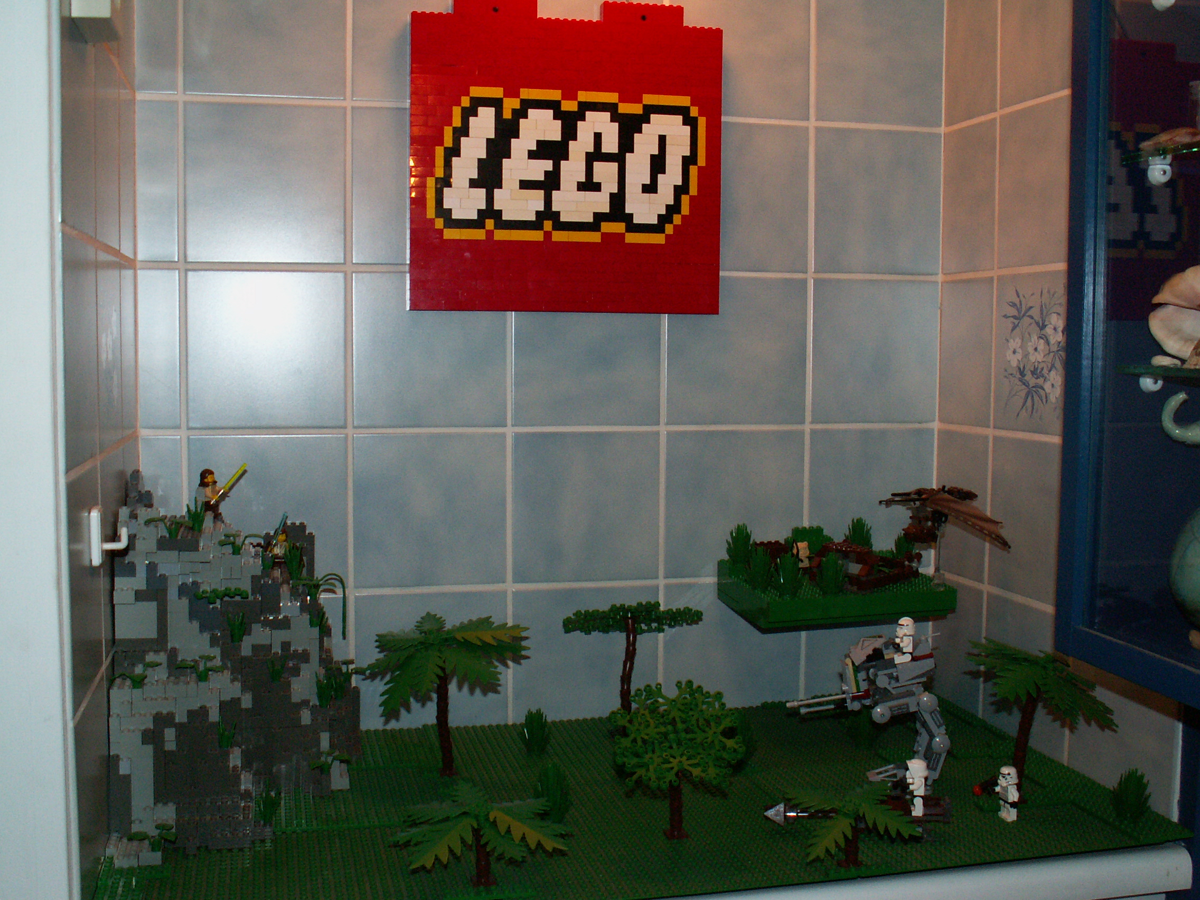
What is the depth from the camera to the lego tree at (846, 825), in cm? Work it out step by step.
Edges: (809, 842), (921, 832)
True size across the line of sight ≈ 8.0 cm
Apparent size = √((921 − 809)² + (842 − 832)²) = 112 px
Focal length ≈ 1350 px
Distance = focal length × true size / apparent size = 1350 × 8.0 / 112 = 96.4 cm
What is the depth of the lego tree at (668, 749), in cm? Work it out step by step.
Edges: (691, 680), (669, 838)
True size across the line of sight ≈ 12.2 cm
Apparent size = √((691 − 669)² + (838 − 680)²) = 160 px
Distance = focal length × true size / apparent size = 1350 × 12.2 / 160 = 102.9 cm
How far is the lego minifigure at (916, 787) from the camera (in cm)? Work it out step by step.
Edges: (918, 758), (912, 816)
True size across the line of sight ≈ 4.3 cm
Apparent size = √((918 − 912)² + (816 − 758)²) = 58 px
Distance = focal length × true size / apparent size = 1350 × 4.3 / 58 = 100.1 cm
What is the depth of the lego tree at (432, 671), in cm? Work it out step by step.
Edges: (528, 627), (441, 768)
True size across the line of sight ≈ 14.5 cm
Apparent size = √((528 − 441)² + (768 − 627)²) = 166 px
Distance = focal length × true size / apparent size = 1350 × 14.5 / 166 = 117.9 cm
